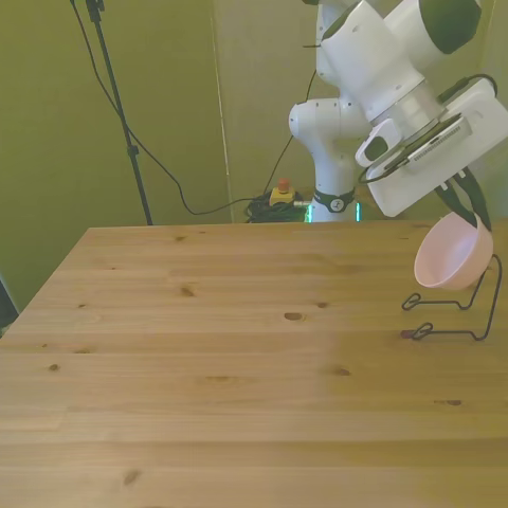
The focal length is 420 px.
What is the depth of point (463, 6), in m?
0.511
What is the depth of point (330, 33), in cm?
52.0
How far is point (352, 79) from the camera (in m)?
0.526
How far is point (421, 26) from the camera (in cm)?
53.4
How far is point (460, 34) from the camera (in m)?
0.527
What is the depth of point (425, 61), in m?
0.565
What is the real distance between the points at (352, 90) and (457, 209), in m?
0.215
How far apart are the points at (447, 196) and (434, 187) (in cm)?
2.1
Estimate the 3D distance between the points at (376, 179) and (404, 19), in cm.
20.7
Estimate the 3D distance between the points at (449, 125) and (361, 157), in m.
0.117
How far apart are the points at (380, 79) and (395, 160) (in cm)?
10.3
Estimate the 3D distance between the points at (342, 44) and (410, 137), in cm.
14.0
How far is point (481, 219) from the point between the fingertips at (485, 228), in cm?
1.5
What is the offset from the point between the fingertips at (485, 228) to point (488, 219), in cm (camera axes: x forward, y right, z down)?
-1.4, -0.3, -1.1
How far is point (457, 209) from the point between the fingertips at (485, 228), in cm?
5.3
